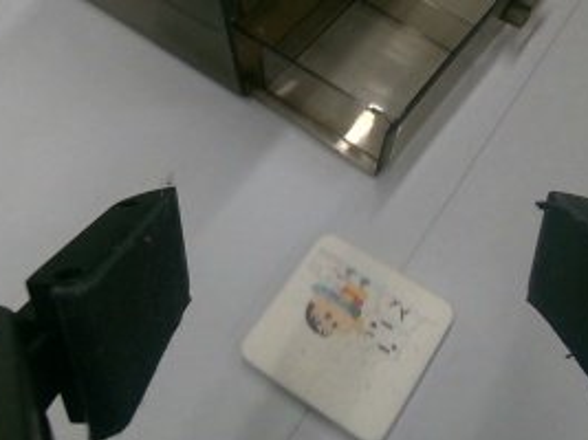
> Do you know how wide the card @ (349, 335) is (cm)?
roughly 5.8 cm
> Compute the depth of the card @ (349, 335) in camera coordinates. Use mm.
roughly 168 mm
